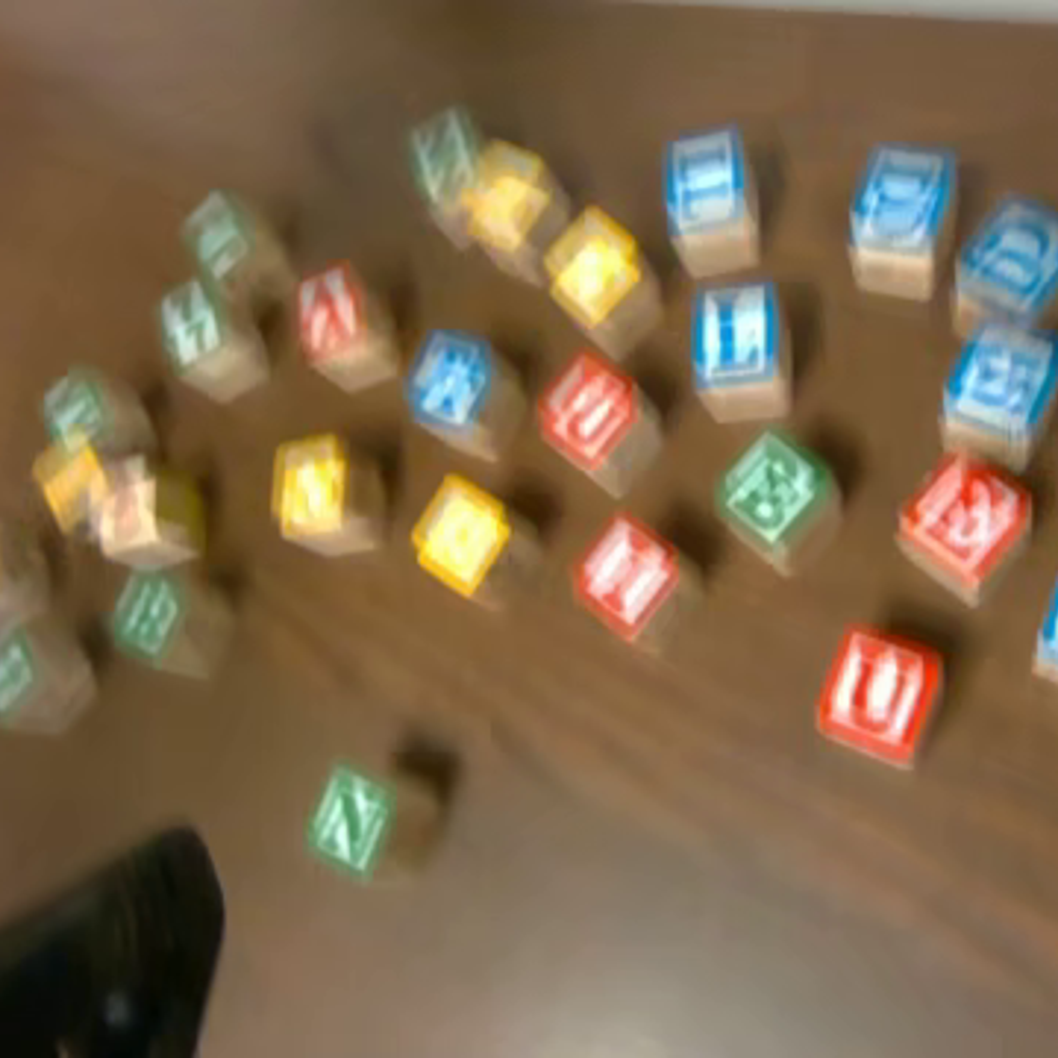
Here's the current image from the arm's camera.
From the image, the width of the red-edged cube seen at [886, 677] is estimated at 0.032m.
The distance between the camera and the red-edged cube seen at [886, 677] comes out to 0.294m.
